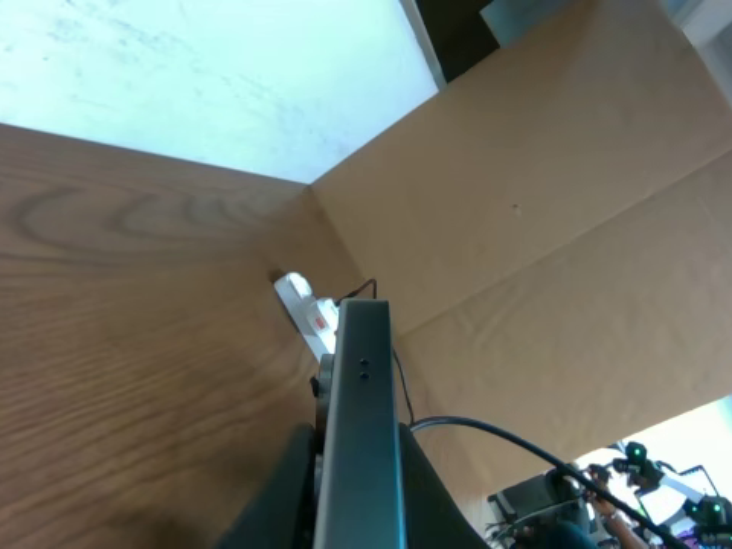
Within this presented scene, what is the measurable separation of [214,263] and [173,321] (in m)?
0.14

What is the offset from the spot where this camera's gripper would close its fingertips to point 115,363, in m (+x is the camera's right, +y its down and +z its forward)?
(-0.204, 0.040, 0.308)

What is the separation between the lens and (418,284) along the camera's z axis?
1110 mm

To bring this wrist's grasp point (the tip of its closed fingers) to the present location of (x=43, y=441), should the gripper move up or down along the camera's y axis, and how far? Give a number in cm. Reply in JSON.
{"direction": "down", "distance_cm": 7.6}

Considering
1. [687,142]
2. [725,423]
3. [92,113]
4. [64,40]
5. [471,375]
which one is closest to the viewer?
[64,40]

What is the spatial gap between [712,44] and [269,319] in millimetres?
3101

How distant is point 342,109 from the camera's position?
2.825ft

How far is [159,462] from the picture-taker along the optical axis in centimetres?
38.9

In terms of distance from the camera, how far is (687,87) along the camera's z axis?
0.89 metres

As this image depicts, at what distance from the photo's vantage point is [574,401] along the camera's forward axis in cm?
101.9

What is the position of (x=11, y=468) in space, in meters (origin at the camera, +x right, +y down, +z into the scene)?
(-0.215, 0.118, 0.293)

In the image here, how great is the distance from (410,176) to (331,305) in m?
0.47

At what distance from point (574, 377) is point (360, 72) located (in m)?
0.72

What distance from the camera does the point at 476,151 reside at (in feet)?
3.37

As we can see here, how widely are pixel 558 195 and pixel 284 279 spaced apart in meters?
0.59

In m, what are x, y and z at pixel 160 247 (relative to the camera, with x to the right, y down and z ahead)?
(-0.226, -0.029, 0.540)

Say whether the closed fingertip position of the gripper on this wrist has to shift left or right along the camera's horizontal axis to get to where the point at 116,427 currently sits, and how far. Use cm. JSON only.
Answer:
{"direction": "left", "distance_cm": 18.8}

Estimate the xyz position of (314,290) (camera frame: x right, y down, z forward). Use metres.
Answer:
(-0.089, 0.028, 0.862)

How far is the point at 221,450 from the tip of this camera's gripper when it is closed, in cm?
40.7

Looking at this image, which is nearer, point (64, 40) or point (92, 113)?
point (64, 40)

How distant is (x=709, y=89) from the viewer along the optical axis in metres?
0.89

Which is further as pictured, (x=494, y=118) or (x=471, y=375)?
(x=471, y=375)

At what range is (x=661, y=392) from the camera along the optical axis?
3.163 feet

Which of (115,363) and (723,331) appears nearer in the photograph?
(115,363)

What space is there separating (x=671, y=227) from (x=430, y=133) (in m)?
0.50

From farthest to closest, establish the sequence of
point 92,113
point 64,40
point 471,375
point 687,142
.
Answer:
point 471,375 → point 687,142 → point 92,113 → point 64,40

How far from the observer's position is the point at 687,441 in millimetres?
2951
